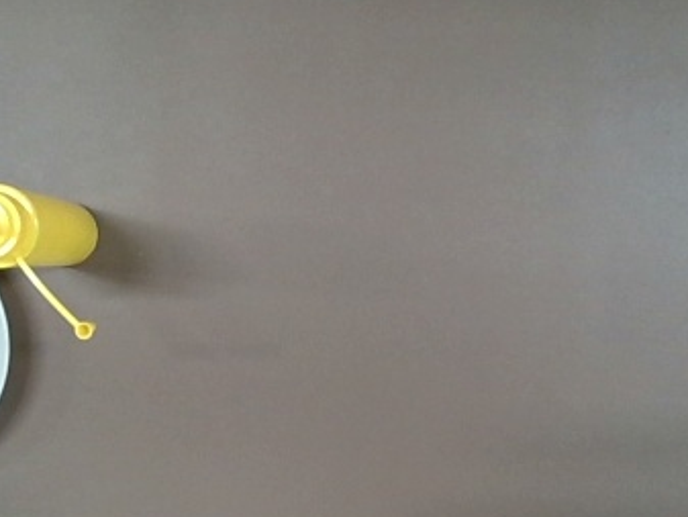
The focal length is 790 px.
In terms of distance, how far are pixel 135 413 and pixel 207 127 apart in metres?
0.219

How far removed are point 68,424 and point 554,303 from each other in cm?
37.5

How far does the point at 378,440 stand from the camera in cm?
58.8

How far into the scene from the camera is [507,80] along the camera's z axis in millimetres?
591

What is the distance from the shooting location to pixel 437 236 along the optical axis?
0.589m

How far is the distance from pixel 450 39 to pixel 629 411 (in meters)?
0.307

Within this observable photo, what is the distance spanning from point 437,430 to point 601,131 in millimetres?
251

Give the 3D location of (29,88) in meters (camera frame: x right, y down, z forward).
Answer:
(-0.230, -0.123, 0.578)

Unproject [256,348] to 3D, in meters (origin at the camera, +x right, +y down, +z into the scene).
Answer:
(-0.066, 0.068, 0.584)

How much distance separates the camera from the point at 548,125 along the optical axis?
1.943 ft

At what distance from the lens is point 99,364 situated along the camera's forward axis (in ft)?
1.905

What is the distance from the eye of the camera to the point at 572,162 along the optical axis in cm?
59.3

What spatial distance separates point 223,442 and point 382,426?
0.120 meters

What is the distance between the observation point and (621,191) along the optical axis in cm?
59.5

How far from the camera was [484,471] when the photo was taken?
592 mm

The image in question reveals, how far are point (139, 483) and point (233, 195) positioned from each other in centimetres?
22.8

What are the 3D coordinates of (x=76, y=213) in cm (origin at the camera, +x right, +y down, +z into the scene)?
(-17.9, -3.0, 52.6)

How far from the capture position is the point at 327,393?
587mm
